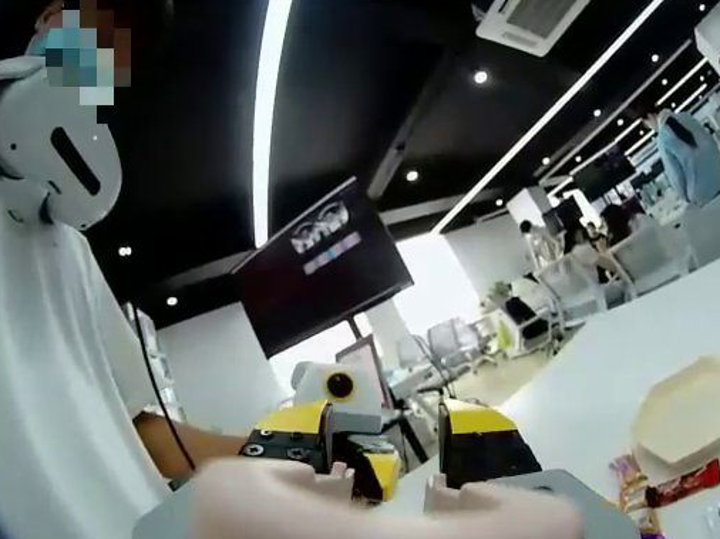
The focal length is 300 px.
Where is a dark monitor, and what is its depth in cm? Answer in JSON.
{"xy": [332, 265], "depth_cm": 87.0}
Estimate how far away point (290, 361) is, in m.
4.045
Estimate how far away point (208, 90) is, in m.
1.572
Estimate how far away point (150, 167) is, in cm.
182.6
